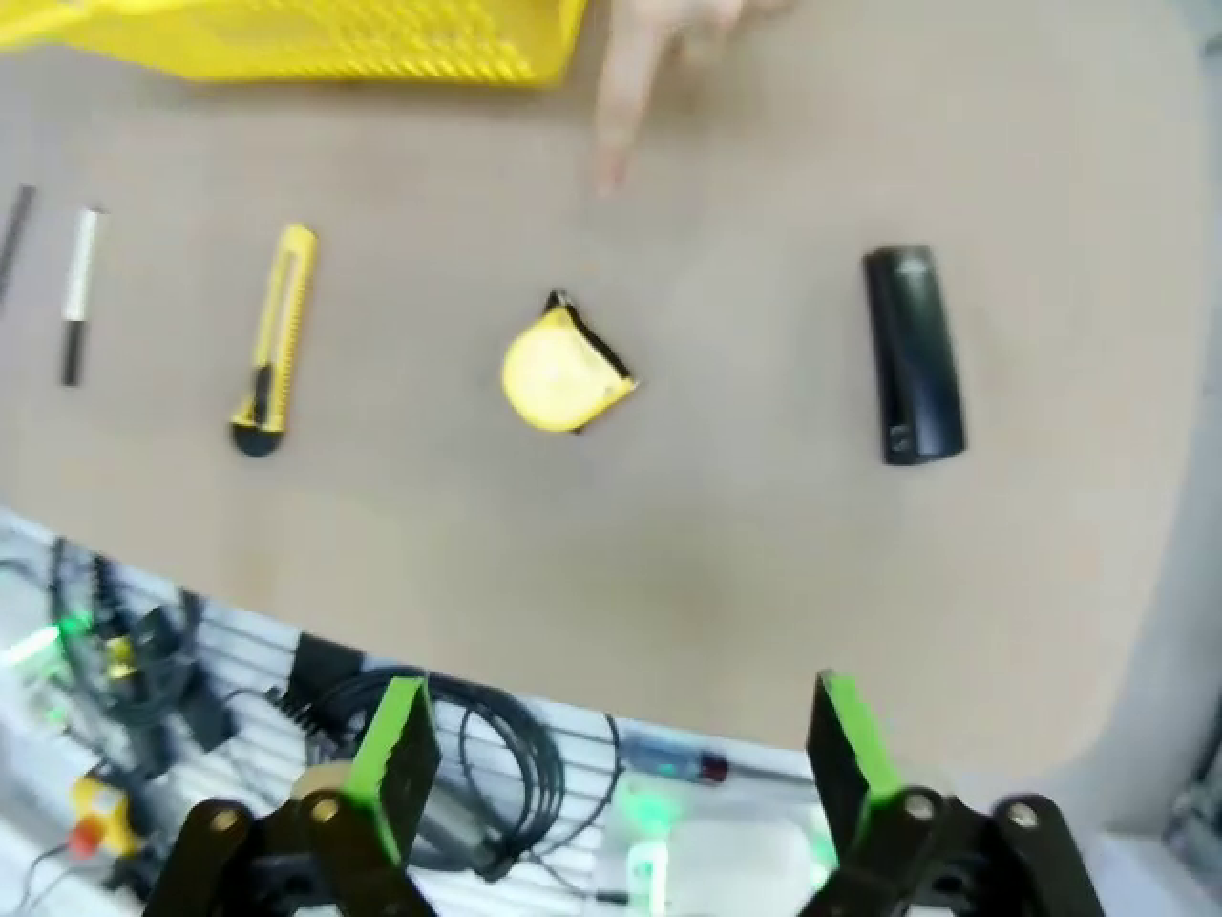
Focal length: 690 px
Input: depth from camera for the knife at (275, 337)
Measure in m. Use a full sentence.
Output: The camera sees the knife at (275, 337) at a depth of 0.384 meters.
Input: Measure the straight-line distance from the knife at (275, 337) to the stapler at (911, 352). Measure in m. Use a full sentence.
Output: The 3D distance between the knife at (275, 337) and the stapler at (911, 352) comes to 0.360 meters.
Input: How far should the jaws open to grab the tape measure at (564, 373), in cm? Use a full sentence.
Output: In reality, the tape measure at (564, 373) is 5.8 centimeters wide.
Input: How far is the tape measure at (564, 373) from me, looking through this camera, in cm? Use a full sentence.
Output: The tape measure at (564, 373) lies at roughly 35.7 centimeters from the camera.
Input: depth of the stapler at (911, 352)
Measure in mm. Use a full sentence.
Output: The stapler at (911, 352) has a depth from the camera of 317 millimeters.
